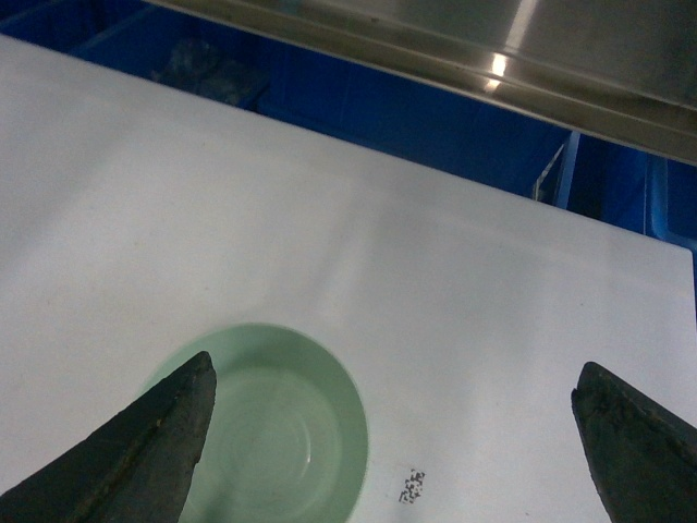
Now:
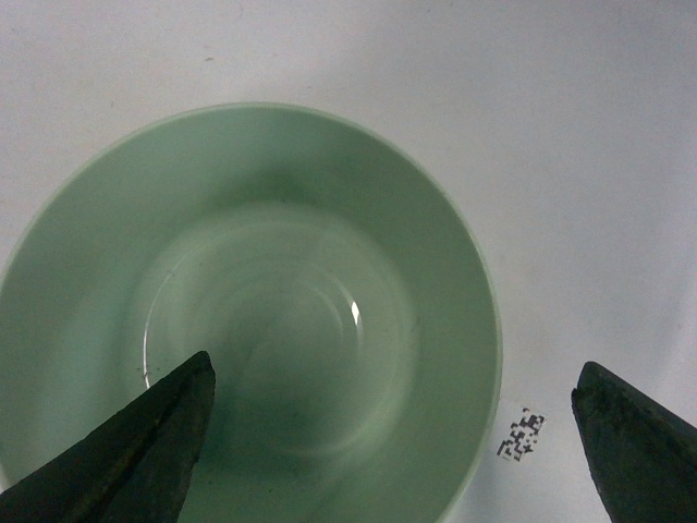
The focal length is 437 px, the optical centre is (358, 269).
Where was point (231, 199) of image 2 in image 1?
[229, 370]
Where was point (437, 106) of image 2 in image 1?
[341, 298]
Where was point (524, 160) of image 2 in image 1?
[394, 321]
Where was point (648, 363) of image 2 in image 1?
[482, 430]
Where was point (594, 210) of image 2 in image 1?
[438, 344]
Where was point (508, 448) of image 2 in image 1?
[405, 496]
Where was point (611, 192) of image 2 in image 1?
[447, 332]
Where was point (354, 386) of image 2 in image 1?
[310, 471]
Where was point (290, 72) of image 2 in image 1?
[255, 291]
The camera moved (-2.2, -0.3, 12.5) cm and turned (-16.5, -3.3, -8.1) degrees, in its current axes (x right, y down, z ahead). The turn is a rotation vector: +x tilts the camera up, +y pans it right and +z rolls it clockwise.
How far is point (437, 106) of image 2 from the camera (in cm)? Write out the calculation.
Same point in image 1: (341, 298)
Lens distortion: small
Without the rotation = (341, 298) rotated by (16.5, 3.3, 8.1) degrees = (371, 170)
Shift in x = 371 − 437 = -66 px
Pixels from centre = 371 − 358 = 13 px
Depth = (focal length × move right − pixels from centre × move ahead) ÷ shift = (437 × (-2.2) − 13 × 12.5) ÷ (-66) = (-961.4 − 162.5) ÷ (-66) = -1123.9 ÷ (-66) = 17.0 cm
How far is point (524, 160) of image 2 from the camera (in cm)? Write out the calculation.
Same point in image 1: (394, 321)
Lens distortion: small
Without the rotation = (394, 321) rotated by (16.5, 3.3, 8.1) degrees = (421, 201)
Shift in x = 421 − 524 = -103 px
Pixels from centre = 421 − 358 = 63 px
Depth = (focal length × move right − pixels from centre × move ahead) ÷ shift = (437 × (-2.2) − 63 × 12.5) ÷ (-103) = (-961.4 − 787.5) ÷ (-103) = -1748.9 ÷ (-103) = 17.0 cm
